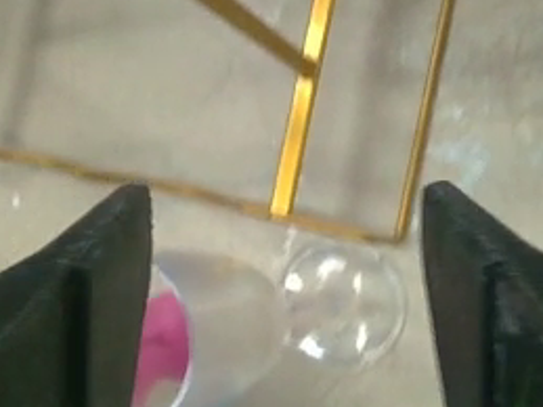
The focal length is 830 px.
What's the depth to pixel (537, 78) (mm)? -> 408 mm
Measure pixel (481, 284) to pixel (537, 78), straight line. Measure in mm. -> 333 mm
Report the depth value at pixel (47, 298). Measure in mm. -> 93 mm
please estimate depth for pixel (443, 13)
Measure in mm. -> 425 mm
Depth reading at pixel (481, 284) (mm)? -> 102 mm
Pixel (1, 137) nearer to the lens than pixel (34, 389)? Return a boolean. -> false
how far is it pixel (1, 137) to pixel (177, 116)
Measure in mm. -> 130 mm
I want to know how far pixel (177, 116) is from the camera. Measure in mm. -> 486 mm
